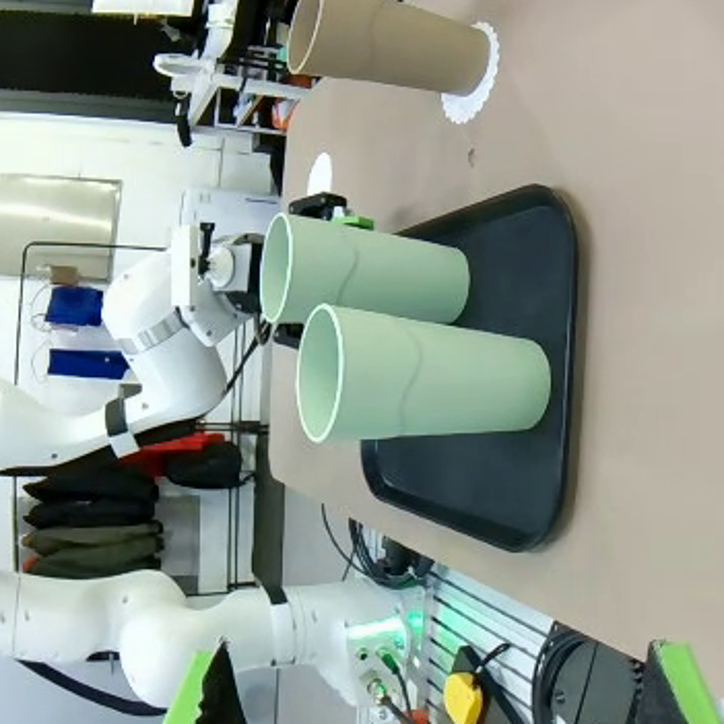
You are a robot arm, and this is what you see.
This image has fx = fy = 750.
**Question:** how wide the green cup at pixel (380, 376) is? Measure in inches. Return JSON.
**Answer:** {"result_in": 2.8}

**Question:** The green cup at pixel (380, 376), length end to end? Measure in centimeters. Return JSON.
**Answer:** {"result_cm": 17.2}

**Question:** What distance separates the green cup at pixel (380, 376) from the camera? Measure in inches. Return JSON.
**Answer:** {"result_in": 17.4}

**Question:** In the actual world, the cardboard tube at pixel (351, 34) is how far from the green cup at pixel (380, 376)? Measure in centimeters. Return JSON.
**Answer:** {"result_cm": 29.0}

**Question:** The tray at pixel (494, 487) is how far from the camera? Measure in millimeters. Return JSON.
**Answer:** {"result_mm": 574}

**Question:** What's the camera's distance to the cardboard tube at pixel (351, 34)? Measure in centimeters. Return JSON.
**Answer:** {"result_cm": 51.1}

